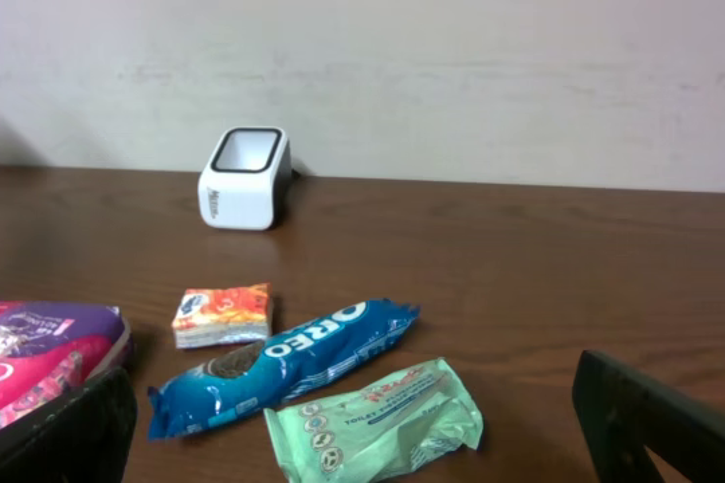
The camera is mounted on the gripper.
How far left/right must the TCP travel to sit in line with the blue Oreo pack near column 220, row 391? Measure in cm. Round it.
8 to the left
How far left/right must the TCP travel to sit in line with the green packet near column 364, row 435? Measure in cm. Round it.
1 to the right
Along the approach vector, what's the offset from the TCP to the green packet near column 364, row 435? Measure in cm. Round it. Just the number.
10
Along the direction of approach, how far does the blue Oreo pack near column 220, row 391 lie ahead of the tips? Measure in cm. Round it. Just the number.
13
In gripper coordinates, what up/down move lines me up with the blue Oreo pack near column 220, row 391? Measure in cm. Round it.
12 down
